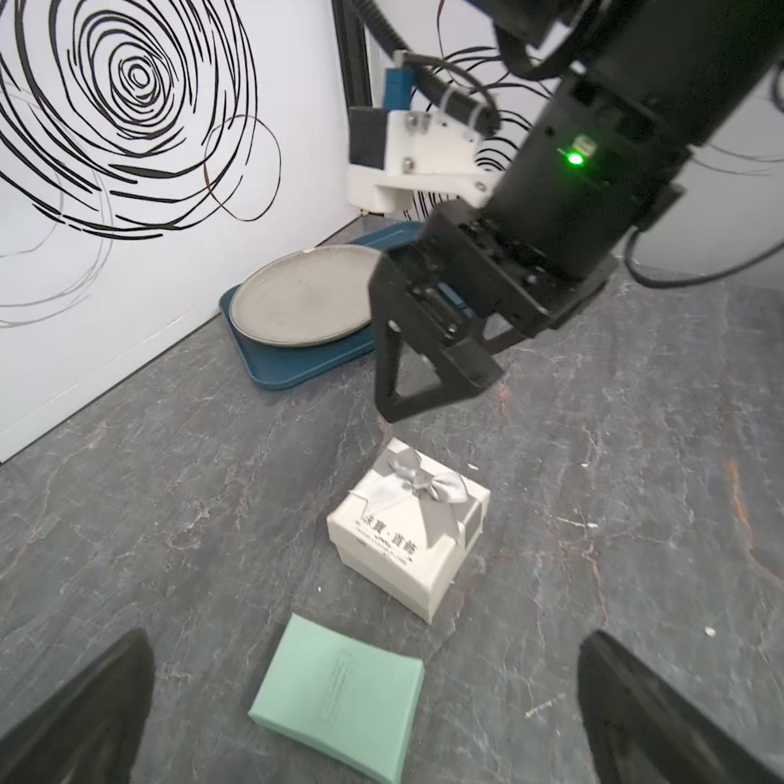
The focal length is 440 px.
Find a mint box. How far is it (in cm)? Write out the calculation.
Pixel: (338, 706)
Edges: (270, 663), (412, 727)
Size in the image = sqrt((412 - 270)^2 + (727 - 663)^2) = 156 px
True size: about 8.1 cm
Distance from the camera = focal length * true size / size in the image = 440 * 8.1 / 156 = 22.8 cm
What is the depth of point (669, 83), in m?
0.14
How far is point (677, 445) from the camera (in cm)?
33.4
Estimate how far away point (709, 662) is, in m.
0.24
